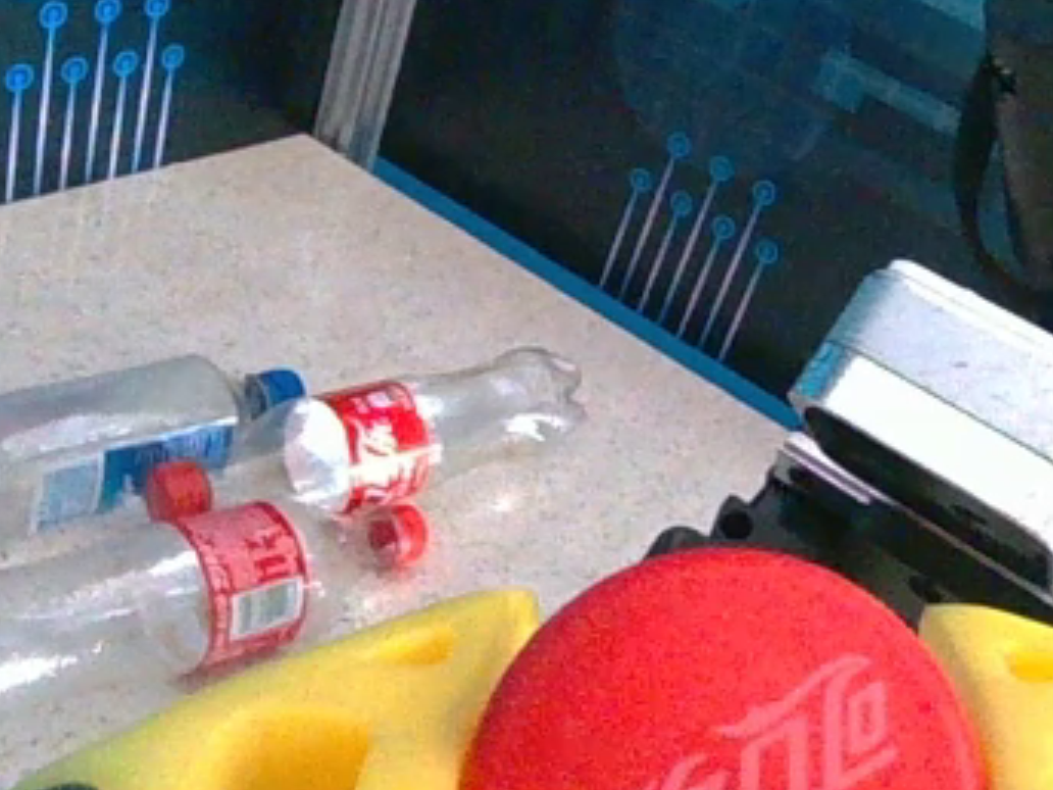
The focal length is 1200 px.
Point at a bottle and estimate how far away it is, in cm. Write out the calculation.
Location: (169, 601)
Edge pixels: (112, 535), (150, 677)
Apparent size = sqrt((150 - 112)**2 + (677 - 535)**2) = 147 px
Real size ~ 5.8 cm
Depth = focal length * real size / apparent size = 1200 * 5.8 / 147 = 47.3 cm
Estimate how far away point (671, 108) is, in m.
0.852
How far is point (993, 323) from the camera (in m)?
0.165
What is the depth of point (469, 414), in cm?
64.3
